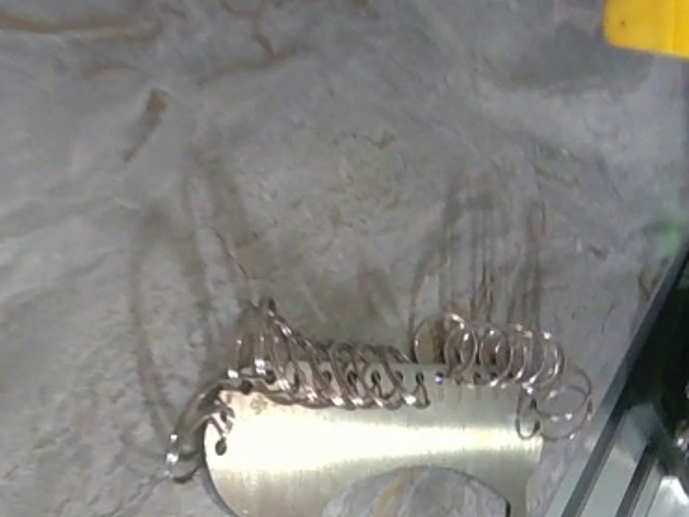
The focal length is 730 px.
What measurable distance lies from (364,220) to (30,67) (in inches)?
4.36

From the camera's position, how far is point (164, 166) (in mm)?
190

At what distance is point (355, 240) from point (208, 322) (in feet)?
0.206

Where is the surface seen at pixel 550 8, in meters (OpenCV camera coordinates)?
(0.090, -0.110, 0.346)

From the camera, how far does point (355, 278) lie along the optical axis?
0.759 feet

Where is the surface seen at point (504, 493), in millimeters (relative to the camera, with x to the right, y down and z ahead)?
(57, 84, 260)

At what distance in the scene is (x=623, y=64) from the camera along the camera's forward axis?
387 mm

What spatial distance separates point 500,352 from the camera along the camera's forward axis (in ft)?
0.897

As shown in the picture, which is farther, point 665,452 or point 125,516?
point 665,452

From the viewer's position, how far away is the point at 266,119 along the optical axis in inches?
8.59

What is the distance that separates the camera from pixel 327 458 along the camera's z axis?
0.206 m

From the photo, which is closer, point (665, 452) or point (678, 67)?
point (665, 452)

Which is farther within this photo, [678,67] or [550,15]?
[678,67]

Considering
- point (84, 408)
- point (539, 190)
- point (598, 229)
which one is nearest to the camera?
point (84, 408)

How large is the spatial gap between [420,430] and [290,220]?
79 mm

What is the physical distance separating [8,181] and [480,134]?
18.4 cm

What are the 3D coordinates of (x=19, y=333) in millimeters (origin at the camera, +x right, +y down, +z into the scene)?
(-72, 17, 155)

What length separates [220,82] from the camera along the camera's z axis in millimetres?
209

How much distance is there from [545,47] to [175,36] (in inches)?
7.56

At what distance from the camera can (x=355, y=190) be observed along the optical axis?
238 mm

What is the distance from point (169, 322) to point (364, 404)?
0.068 metres

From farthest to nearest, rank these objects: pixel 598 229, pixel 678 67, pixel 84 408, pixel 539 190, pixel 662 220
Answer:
pixel 678 67
pixel 662 220
pixel 598 229
pixel 539 190
pixel 84 408

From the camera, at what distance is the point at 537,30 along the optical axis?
33.5 centimetres
